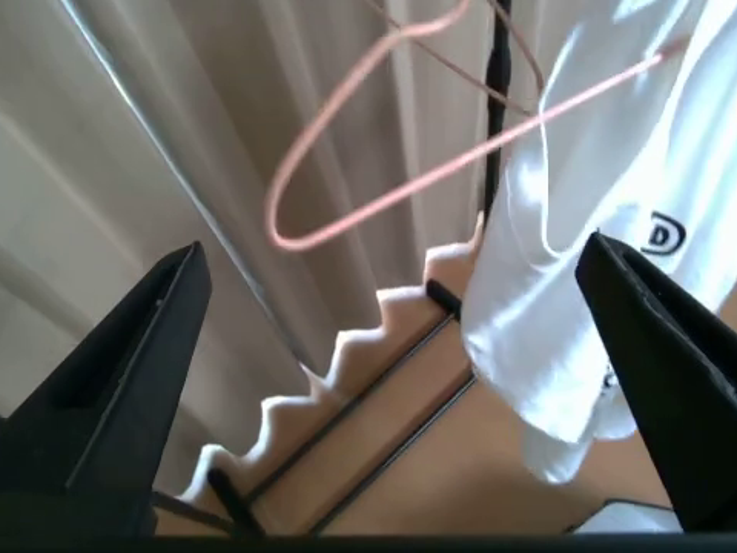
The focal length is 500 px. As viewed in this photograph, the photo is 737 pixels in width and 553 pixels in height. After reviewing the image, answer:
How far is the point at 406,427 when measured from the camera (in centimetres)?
124.7

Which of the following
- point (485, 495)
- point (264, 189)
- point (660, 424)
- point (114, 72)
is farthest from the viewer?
point (485, 495)

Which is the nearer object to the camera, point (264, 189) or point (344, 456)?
point (264, 189)

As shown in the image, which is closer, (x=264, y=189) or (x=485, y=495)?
(x=264, y=189)

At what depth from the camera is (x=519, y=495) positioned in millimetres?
1120

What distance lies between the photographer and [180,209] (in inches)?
27.64

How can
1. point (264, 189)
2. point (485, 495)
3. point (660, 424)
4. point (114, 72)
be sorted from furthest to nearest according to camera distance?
1. point (485, 495)
2. point (264, 189)
3. point (114, 72)
4. point (660, 424)

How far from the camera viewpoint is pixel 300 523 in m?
1.162

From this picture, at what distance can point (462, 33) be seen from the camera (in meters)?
0.810

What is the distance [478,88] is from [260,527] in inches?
41.97

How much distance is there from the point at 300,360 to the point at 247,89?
0.729m

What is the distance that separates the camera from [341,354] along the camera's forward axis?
1.387 m

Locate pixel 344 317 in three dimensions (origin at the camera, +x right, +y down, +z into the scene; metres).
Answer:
(-0.062, 0.105, 1.293)

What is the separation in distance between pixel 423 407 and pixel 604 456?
42.5cm

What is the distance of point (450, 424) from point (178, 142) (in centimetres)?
92.3

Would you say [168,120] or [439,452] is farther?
[439,452]

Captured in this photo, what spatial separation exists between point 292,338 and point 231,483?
427 mm

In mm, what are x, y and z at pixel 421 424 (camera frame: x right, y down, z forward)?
(130, 366, 1238)

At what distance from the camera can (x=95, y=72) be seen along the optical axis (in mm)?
524

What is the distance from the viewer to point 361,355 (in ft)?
4.517

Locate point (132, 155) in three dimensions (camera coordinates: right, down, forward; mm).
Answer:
(-289, -148, 607)

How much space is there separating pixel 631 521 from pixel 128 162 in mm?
949

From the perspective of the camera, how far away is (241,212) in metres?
0.782
